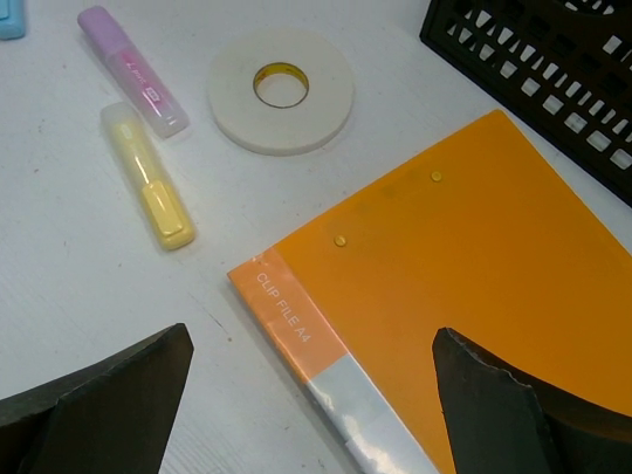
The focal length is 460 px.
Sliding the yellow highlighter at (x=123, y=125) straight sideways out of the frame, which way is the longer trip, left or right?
right
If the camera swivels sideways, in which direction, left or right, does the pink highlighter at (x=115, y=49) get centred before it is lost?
left
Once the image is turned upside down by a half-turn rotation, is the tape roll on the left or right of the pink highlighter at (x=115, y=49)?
left
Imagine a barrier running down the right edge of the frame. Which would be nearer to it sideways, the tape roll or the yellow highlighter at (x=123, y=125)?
the tape roll
